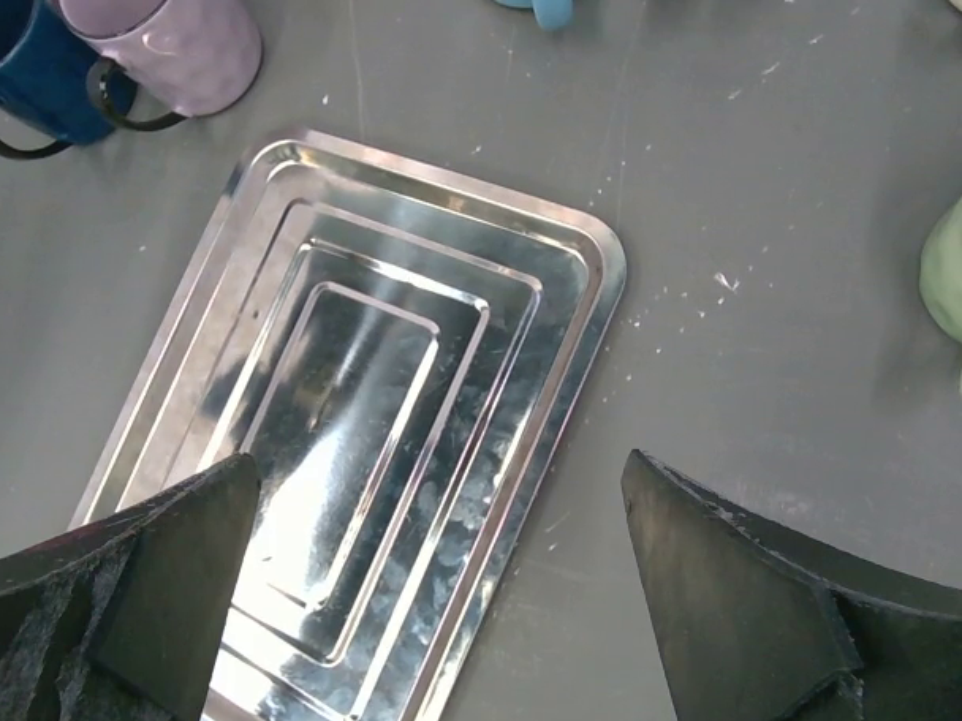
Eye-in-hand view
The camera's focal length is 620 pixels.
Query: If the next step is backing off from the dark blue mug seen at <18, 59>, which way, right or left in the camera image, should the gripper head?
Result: right
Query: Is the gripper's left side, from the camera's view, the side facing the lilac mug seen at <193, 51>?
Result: yes
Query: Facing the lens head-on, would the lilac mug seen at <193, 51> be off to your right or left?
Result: right
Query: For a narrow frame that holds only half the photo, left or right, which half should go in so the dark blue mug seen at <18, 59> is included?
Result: left
